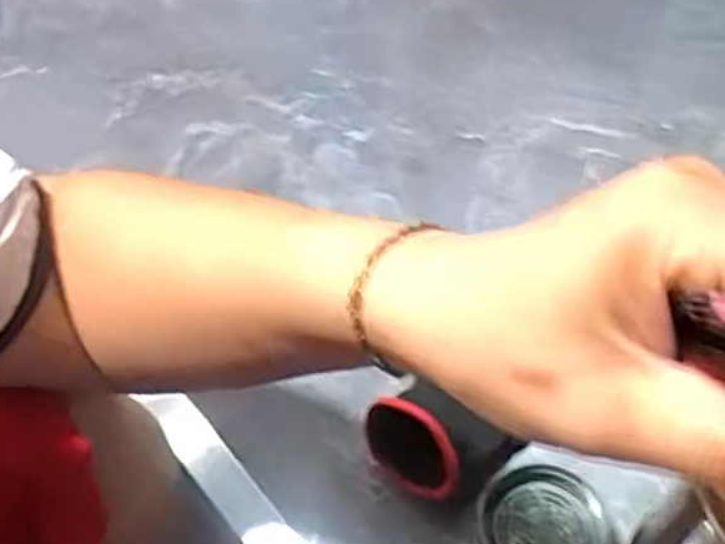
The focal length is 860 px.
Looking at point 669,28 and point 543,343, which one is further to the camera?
point 669,28

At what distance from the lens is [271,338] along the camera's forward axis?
29.0 centimetres

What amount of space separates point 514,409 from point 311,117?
0.459m

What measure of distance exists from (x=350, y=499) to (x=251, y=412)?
78mm

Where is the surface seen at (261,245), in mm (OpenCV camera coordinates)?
(-34, -9, 291)

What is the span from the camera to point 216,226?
0.309 metres

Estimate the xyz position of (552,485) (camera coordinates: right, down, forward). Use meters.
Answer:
(0.098, 0.111, 0.432)

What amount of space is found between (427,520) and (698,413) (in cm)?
29.6

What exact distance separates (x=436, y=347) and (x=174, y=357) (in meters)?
0.140

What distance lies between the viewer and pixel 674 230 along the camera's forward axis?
0.178 metres

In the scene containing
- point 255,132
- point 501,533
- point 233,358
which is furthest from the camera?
point 255,132

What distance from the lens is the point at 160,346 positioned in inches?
12.80

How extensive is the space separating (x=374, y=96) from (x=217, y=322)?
1.233 feet

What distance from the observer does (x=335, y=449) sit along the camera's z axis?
0.480 metres

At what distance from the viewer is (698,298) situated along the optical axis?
0.571 ft

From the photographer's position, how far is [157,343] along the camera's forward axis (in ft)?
1.065

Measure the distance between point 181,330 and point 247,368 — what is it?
0.028m

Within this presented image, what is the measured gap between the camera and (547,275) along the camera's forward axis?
196 mm

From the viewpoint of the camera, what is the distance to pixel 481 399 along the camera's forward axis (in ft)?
0.706

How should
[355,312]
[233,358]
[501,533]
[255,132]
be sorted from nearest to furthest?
[355,312] < [233,358] < [501,533] < [255,132]

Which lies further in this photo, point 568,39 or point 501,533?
point 568,39

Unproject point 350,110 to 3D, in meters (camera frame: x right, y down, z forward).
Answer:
(-0.009, -0.117, 0.637)

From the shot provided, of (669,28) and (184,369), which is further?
(669,28)
